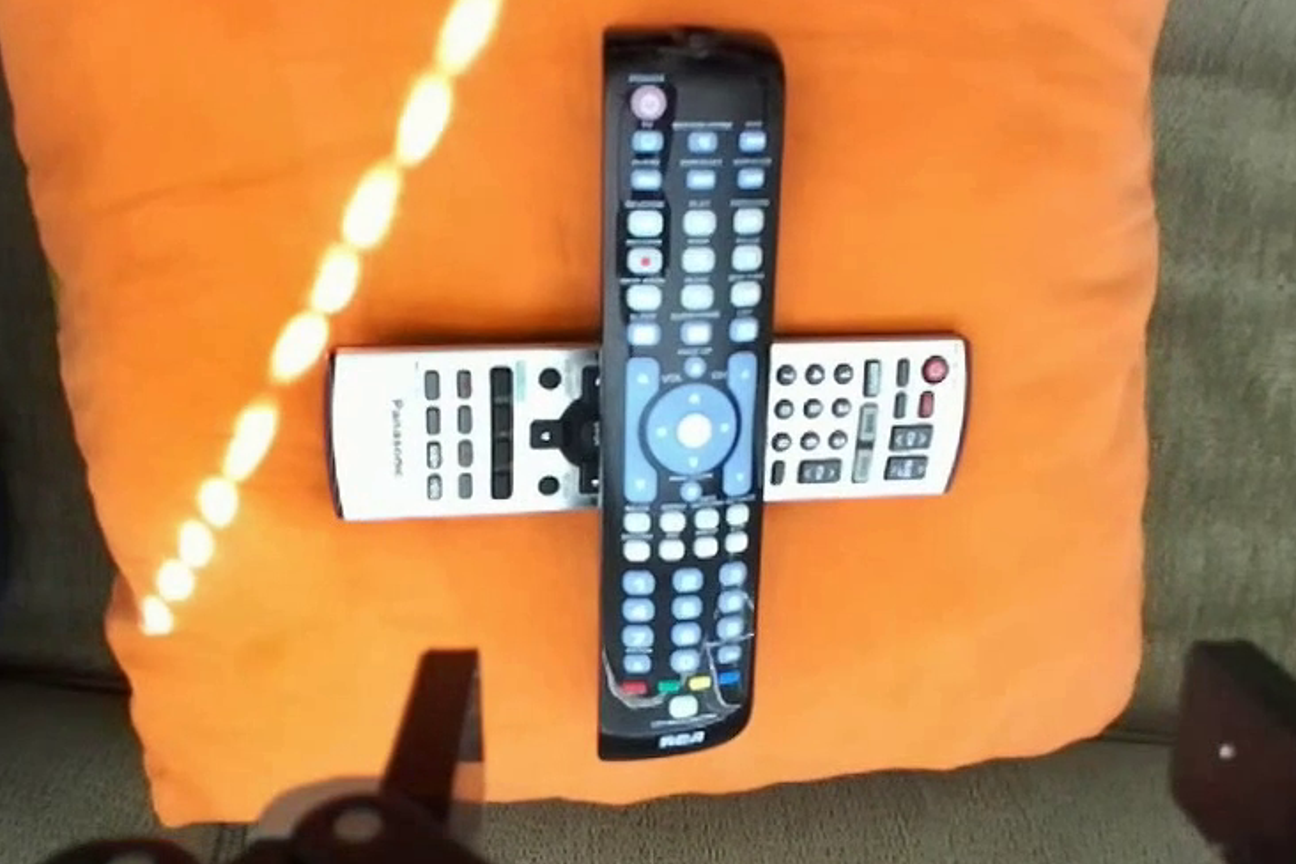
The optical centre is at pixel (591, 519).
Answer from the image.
> Give the black remote's coordinates in the camera frame, in centimetres, with axes x right, y down, z forward.
(2.4, -10.7, 31.3)
